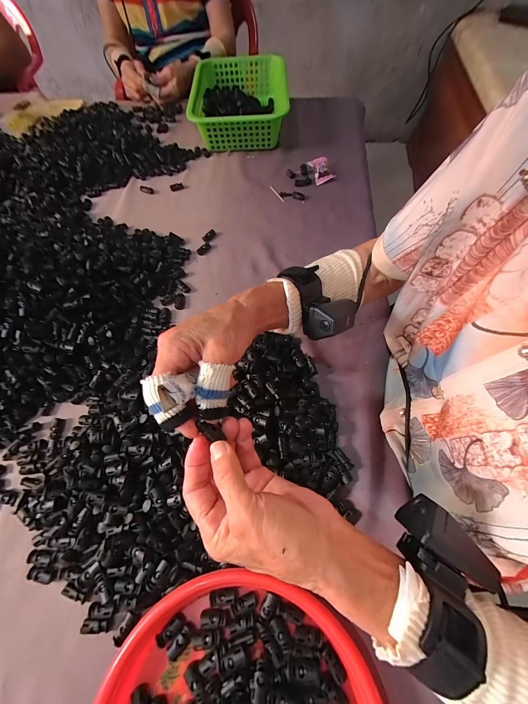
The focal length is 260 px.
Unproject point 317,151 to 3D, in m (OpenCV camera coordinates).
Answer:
(0.131, -0.492, 0.647)

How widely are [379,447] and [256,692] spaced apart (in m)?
0.258

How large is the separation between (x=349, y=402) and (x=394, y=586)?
209mm

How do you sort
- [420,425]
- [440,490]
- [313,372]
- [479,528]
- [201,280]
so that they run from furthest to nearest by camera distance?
[201,280]
[313,372]
[420,425]
[440,490]
[479,528]

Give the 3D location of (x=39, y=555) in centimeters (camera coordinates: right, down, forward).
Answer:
(-25.3, 22.9, 29.8)

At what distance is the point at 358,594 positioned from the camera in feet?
0.521

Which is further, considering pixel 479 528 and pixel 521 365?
pixel 479 528

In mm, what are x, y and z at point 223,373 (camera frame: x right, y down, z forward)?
(-31, 16, 200)

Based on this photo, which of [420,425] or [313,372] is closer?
[420,425]

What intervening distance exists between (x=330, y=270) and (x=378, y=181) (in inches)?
59.70

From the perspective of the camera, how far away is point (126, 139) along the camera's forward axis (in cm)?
58.7

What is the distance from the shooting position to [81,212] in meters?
0.547

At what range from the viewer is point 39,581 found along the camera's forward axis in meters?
0.285

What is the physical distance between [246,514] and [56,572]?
0.975 feet

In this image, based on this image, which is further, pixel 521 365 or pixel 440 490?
pixel 440 490

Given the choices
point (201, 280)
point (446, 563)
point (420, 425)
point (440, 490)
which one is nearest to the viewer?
point (446, 563)

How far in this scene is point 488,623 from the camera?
16.8cm

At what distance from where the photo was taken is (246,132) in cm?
58.9

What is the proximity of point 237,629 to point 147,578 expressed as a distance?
0.103m

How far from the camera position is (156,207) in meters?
0.560

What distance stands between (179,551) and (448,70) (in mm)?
1790

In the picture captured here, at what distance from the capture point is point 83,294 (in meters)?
0.393

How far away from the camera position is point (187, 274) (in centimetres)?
47.3
